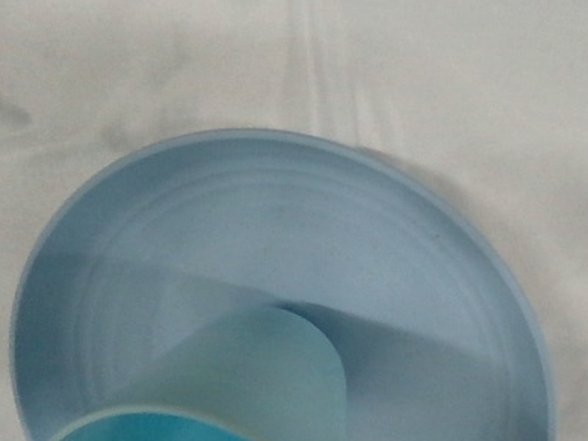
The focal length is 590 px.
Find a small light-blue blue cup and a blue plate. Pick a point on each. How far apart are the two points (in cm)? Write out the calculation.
Small light-blue blue cup: pixel (233, 420), depth: about 12.8 cm
Blue plate: pixel (206, 225), depth: about 20.5 cm
Difference across the image: about 5.8 cm
Depth difference = 20.5 - 12.8 = 7.7 cm
Straight-line distance = sqrt(difference across the image^2 + depth difference^2) = sqrt(5.8^2 + 7.7^2) = 9.6 cm
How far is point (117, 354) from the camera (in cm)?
22.6
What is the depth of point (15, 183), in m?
0.220
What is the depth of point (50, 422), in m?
0.228
